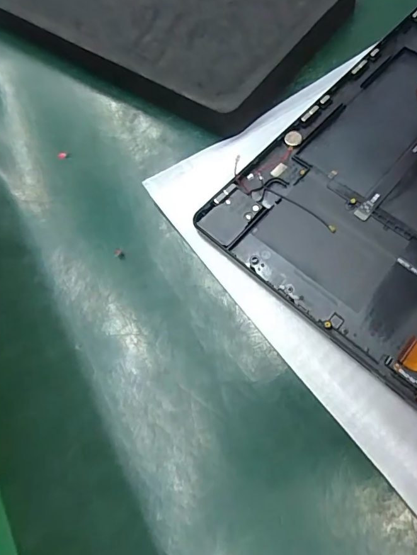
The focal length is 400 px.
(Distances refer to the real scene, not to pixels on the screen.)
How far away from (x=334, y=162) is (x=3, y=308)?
0.18m

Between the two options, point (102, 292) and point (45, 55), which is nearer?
point (102, 292)

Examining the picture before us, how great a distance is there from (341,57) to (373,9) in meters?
0.06

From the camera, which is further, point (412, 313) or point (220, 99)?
point (220, 99)

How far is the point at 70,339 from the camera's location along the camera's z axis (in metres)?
0.20

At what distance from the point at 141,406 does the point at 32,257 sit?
95mm

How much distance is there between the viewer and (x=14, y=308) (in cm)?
21.5

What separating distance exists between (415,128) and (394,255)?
0.08 meters

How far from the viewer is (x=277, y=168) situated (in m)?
0.21

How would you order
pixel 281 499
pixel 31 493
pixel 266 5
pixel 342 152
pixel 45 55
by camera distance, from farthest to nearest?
pixel 45 55
pixel 266 5
pixel 342 152
pixel 31 493
pixel 281 499

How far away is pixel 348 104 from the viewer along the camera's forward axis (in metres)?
0.22

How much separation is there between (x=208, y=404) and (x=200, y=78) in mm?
184

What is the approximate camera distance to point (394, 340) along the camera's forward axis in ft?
0.55

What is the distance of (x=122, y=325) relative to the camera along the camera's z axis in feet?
0.66

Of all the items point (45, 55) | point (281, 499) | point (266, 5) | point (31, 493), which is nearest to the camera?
point (281, 499)

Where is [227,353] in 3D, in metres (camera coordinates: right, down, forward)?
(0.011, 0.032, 0.188)

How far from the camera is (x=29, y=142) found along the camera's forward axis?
25.5 cm

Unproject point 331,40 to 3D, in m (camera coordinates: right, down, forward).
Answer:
(0.084, -0.165, 0.245)

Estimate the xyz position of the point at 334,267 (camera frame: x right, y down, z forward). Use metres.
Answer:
(0.062, -0.006, 0.186)

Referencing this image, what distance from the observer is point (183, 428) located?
0.589 ft

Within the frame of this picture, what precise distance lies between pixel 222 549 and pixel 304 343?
0.08m

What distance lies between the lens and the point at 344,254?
0.613ft

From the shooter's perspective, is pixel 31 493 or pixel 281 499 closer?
pixel 281 499
